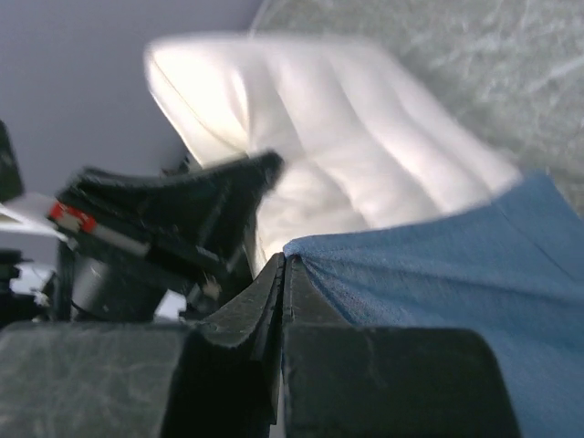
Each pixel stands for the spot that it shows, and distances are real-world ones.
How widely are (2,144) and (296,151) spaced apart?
17.7 cm

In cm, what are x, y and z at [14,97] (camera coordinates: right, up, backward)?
(-37.1, 15.6, -46.2)

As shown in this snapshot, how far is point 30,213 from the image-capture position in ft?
0.576

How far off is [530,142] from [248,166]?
36.7cm

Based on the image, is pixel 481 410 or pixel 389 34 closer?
pixel 481 410

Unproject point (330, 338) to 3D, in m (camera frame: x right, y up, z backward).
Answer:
(0.003, -0.011, -0.033)

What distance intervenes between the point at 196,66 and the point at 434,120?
221 mm

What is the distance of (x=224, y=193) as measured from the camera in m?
0.225

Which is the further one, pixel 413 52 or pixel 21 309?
pixel 413 52

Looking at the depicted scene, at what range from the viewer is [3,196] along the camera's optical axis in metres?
0.174

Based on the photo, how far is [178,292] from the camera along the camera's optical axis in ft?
0.652

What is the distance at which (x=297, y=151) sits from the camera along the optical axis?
0.893 feet

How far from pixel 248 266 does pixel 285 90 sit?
0.506ft

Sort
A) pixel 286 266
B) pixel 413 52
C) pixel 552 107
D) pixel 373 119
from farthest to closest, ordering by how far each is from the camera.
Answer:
1. pixel 413 52
2. pixel 552 107
3. pixel 373 119
4. pixel 286 266

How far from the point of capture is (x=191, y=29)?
0.592 m

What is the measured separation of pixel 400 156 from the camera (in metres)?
0.299

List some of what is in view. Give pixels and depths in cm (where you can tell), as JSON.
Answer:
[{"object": "pillowcase", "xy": [456, 275]}, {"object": "pillow", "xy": [347, 137], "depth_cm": 29.6}]

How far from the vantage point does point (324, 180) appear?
262 millimetres
